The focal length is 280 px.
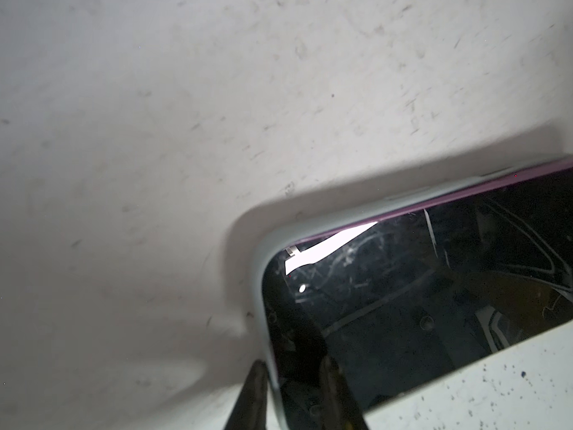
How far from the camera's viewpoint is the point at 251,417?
0.070 metres

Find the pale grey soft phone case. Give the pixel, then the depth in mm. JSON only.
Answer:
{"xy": [258, 282], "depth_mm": 84}

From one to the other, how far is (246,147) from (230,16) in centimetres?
3.1

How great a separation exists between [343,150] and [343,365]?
0.219 feet

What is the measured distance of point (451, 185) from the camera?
10.3cm

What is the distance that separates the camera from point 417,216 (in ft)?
0.302

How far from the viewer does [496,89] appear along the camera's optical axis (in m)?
0.103

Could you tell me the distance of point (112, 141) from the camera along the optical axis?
7.0 centimetres

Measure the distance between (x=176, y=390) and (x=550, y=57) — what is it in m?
0.177

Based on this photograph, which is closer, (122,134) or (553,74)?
(122,134)

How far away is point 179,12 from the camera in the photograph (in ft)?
0.224

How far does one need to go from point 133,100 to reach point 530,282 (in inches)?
5.94

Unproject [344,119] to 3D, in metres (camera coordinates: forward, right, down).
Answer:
(0.087, 0.018, -0.028)

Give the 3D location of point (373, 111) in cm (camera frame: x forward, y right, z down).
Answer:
(9.0, 2.8, -3.1)

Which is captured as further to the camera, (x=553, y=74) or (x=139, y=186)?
(x=553, y=74)

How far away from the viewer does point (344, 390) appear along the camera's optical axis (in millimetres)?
78

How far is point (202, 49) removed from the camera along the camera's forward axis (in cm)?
7.2

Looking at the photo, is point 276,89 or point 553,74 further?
point 553,74
